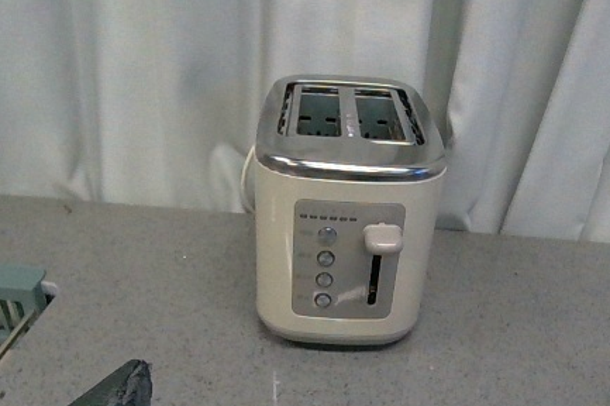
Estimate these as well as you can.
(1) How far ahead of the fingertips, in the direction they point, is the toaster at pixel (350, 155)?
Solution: 32.7 cm
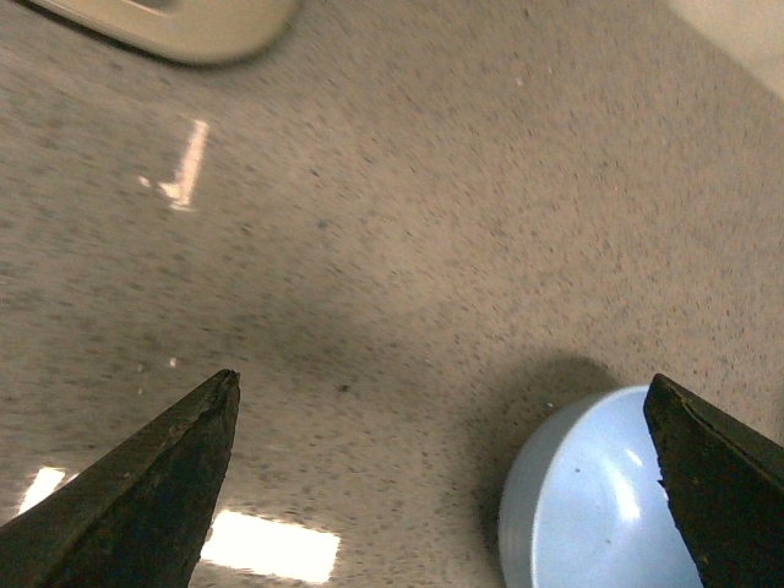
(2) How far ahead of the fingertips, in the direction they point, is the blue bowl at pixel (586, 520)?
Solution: 8.3 cm
